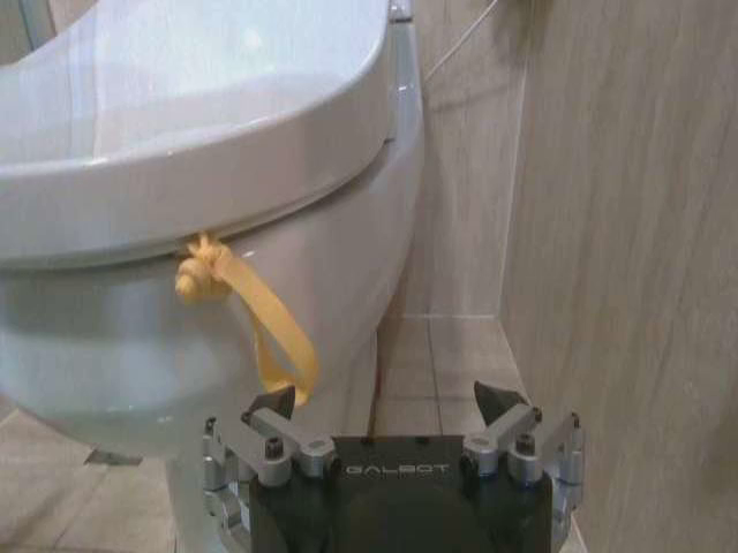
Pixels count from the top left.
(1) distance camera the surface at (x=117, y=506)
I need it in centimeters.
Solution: About 58.0 centimeters from the camera.
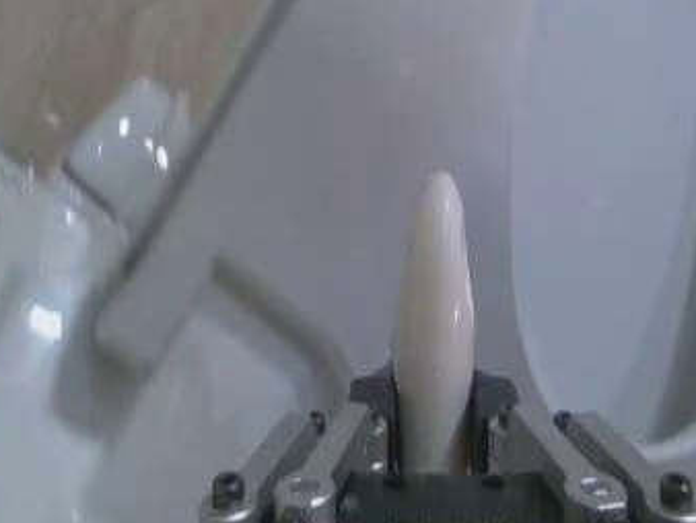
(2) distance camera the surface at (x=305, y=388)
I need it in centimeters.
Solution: About 29.6 centimeters from the camera.
